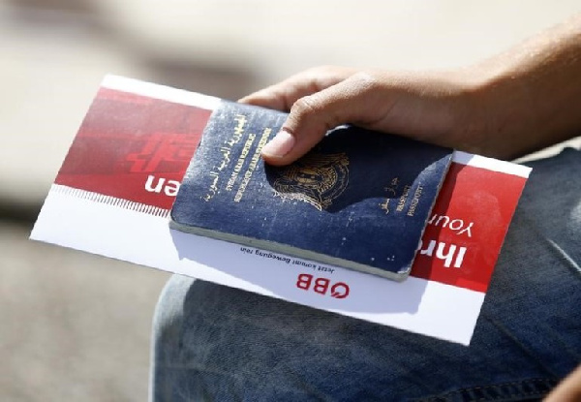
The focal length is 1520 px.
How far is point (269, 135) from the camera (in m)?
0.78
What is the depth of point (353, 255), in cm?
72.6
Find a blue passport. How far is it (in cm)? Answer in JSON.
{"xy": [312, 192], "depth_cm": 75.2}
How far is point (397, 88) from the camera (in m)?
0.79
